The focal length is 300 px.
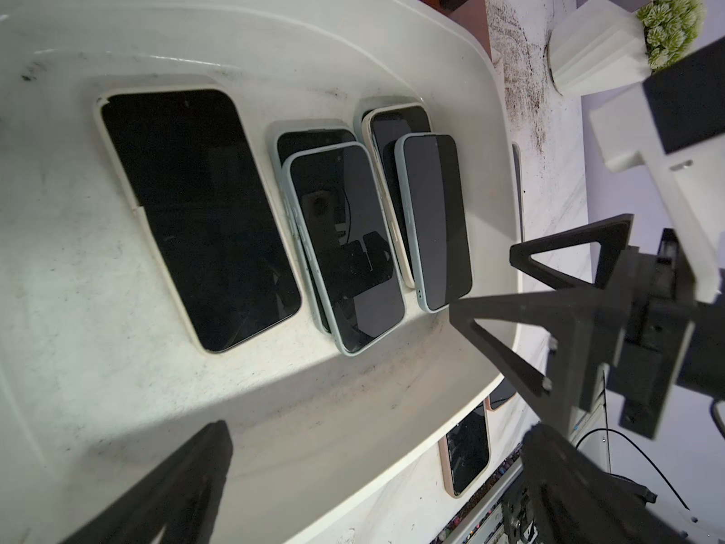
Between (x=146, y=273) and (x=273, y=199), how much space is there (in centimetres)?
8.9

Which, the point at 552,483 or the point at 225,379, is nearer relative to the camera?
the point at 552,483

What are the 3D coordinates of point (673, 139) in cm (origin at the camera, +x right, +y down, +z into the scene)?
(13.2, -5.2, 11.9)

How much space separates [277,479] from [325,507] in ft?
0.121

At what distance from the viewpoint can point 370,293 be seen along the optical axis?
256 millimetres

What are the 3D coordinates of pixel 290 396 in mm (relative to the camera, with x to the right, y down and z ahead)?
(-55, 90, 239)

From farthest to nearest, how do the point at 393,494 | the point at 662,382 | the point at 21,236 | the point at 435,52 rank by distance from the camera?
the point at 393,494 > the point at 435,52 > the point at 21,236 > the point at 662,382

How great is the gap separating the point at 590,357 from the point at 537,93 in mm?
487

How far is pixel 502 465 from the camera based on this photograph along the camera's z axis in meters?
0.417

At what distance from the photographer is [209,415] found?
0.209 meters

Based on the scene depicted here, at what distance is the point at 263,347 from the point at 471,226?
0.232 metres

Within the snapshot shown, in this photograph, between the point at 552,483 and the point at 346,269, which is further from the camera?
the point at 346,269

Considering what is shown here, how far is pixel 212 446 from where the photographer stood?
0.283 ft

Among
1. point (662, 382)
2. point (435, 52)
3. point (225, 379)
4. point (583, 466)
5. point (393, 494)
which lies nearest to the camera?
point (583, 466)

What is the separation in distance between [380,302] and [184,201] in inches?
6.12

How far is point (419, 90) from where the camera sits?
280mm

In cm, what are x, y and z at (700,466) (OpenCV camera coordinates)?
(64.0, 34.4, 53.8)

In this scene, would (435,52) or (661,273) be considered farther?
(435,52)

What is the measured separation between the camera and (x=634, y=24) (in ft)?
1.184

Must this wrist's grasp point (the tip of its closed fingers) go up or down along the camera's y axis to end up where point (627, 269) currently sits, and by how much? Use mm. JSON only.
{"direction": "up", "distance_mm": 51}

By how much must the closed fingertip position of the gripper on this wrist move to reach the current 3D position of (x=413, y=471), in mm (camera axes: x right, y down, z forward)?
(47, 146, 223)

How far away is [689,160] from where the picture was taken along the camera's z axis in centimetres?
11.8

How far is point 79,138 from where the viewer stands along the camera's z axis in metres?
0.171

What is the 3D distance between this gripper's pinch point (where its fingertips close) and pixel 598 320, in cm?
9.6

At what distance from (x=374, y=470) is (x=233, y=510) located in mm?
81

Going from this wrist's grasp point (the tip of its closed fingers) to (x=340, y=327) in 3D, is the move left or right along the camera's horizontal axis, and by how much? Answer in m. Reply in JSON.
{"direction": "left", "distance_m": 0.023}

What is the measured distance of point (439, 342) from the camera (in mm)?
319
